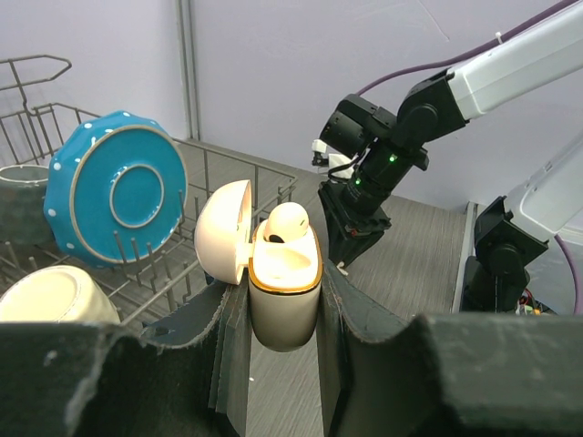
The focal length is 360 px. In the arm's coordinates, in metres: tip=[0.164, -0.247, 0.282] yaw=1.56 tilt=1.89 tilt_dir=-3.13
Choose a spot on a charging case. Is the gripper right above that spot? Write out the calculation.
Charging case: at (284, 277)
Where the gripper would land: (284, 264)
Gap right in the image ≈ -0.001 m
Gap up in the image ≈ -0.038 m
Image right, in the arm's axes = (cos(yaw), sin(yaw)) = (cos(1.56), sin(1.56)) = (0.011, 1.000)
Image up, in the arm's axes = (-sin(yaw), cos(yaw)) = (-1.000, 0.011)
Move = gap right × image right + gap up × image up = -0.001 × (0.011, 1.000) + (-0.038) × (-1.000, 0.011) = (0.038, -0.001) m
Target = tip + move = (0.164, -0.247) + (0.038, -0.001) = (0.202, -0.248) m
Distance to move = √(0.038² + (-0.001)²) = 0.038 m
Lined up (within 0.02 m)? 0.038 ≥ 0.02, so no
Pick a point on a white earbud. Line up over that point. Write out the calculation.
White earbud: at (288, 222)
Where the gripper would land: (284, 264)
Gap right in the image ≈ 0.000 m
Gap up in the image ≈ -0.012 m, after correcting for the viewing angle (in raw pixels, the point is above the landing spot)
Image right, in the arm's axes = (cos(yaw), sin(yaw)) = (cos(1.56), sin(1.56)) = (0.011, 1.000)
Image up, in the arm's axes = (-sin(yaw), cos(yaw)) = (-1.000, 0.011)
Move = gap right × image right + gap up × image up = 0.000 × (0.011, 1.000) + (-0.012) × (-1.000, 0.011) = (0.012, 0.000) m
Target = tip + move = (0.164, -0.247) + (0.012, 0.000) = (0.176, -0.247) m
Distance to move = √(0.012² + 0.000²) = 0.012 m
Lined up before moving (within 0.02 m)? 0.012 < 0.02, so yes
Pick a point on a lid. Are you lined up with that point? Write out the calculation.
Lid: at (223, 223)
Where the gripper would land: (284, 264)
Gap right in the image ≈ -0.018 m
Gap up in the image ≈ -0.035 m, after correcting for the viewing angle (in raw pixels, the point is above the landing spot)
Image right, in the arm's axes = (cos(yaw), sin(yaw)) = (cos(1.56), sin(1.56)) = (0.011, 1.000)
Image up, in the arm's axes = (-sin(yaw), cos(yaw)) = (-1.000, 0.011)
Move = gap right × image right + gap up × image up = -0.018 × (0.011, 1.000) + (-0.035) × (-1.000, 0.011) = (0.035, -0.018) m
Target = tip + move = (0.164, -0.247) + (0.035, -0.018) = (0.199, -0.265) m
Distance to move = √(0.035² + (-0.018)²) = 0.039 m
Lined up (within 0.02 m)? 0.039 ≥ 0.02, so no
